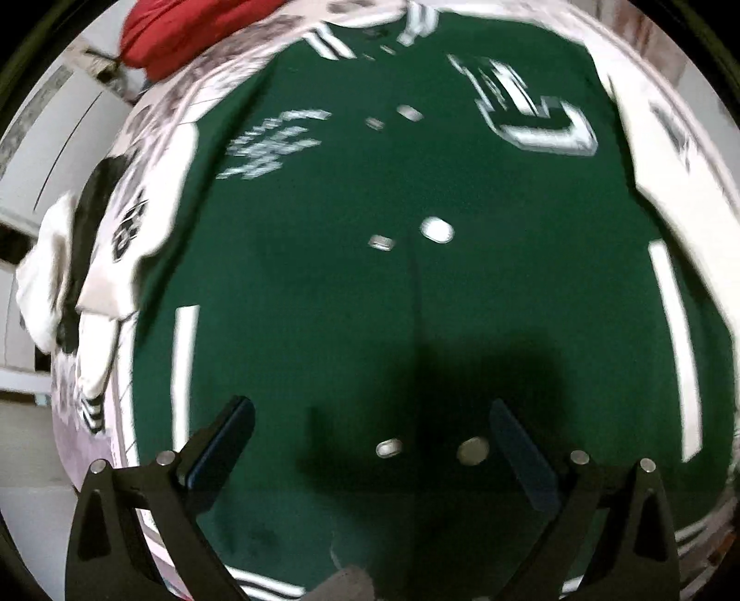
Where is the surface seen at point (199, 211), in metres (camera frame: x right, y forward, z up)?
(-0.172, 0.234, 0.100)

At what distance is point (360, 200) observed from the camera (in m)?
0.177

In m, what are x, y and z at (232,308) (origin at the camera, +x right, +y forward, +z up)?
(-0.100, 0.188, 0.003)

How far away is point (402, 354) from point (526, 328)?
0.221ft

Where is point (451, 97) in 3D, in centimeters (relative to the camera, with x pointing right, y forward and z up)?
(6.7, 18.0, 17.9)

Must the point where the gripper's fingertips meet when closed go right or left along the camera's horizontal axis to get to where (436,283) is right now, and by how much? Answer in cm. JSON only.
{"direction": "right", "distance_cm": 3.6}

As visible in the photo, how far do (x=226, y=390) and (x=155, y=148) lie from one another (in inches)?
20.74

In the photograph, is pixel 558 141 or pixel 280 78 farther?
pixel 280 78

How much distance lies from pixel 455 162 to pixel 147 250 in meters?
0.323

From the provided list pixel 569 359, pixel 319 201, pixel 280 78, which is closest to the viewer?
pixel 569 359

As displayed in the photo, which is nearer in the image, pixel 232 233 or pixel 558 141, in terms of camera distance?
pixel 558 141

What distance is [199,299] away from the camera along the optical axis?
0.202 m

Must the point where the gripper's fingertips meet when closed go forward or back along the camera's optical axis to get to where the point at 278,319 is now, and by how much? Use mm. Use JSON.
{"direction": "forward", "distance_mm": 43}

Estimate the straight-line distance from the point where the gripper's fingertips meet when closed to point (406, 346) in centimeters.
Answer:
3.1

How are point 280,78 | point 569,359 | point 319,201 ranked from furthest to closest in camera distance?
point 280,78 > point 319,201 > point 569,359

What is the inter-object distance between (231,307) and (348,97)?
8.52 inches

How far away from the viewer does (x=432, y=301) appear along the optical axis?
0.486 ft

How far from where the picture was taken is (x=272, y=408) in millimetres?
161

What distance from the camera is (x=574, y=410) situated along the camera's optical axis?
11.5 centimetres

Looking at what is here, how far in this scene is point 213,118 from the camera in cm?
28.2

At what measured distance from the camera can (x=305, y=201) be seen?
191 mm

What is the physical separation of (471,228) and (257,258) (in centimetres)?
14.6

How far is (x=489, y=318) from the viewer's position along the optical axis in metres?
0.138

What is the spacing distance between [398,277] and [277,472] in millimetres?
142

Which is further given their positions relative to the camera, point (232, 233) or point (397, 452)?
point (232, 233)

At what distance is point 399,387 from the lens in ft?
0.474

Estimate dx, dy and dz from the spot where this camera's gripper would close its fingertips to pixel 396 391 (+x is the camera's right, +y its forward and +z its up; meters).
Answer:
(0.013, 0.014, -0.007)
